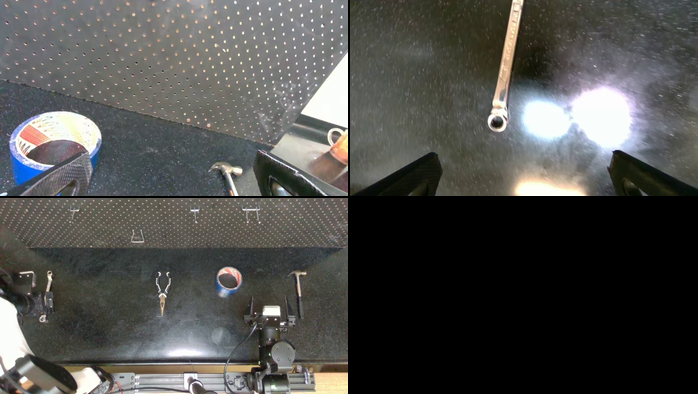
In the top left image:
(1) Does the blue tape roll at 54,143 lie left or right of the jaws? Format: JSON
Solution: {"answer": "left"}
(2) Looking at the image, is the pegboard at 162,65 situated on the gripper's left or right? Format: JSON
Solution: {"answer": "left"}
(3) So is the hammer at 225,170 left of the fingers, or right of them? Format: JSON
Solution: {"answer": "right"}
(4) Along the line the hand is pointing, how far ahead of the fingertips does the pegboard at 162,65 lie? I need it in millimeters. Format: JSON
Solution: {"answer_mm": 248}
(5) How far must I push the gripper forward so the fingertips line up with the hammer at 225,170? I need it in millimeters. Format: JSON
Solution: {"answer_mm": 142}
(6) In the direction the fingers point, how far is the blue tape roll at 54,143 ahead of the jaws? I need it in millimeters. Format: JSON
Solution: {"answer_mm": 114}
